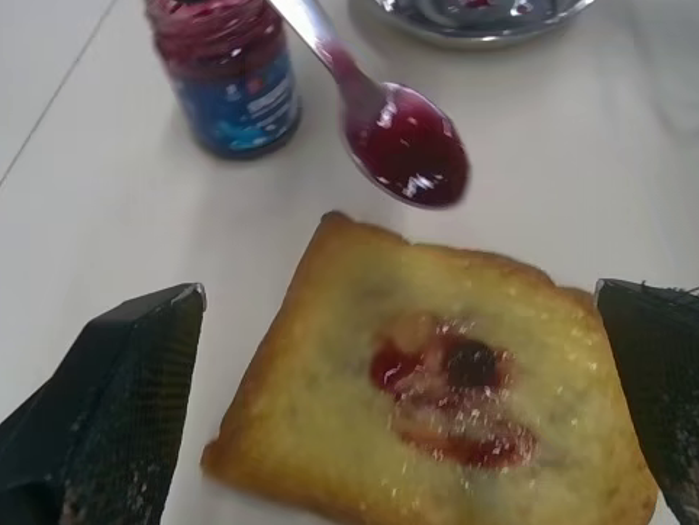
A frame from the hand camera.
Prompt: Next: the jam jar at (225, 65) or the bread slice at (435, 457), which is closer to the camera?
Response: The bread slice is closer to the camera.

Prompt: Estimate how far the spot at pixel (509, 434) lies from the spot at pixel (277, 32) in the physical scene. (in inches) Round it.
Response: They're about 7 inches apart.

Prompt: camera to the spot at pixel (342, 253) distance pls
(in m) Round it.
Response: That's 0.22 metres.

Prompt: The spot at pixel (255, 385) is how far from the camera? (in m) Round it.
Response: About 0.20 metres.

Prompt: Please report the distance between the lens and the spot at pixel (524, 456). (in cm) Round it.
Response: The spot at pixel (524, 456) sits about 18 centimetres away.

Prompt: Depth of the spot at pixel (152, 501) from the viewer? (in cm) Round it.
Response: 8 centimetres from the camera.

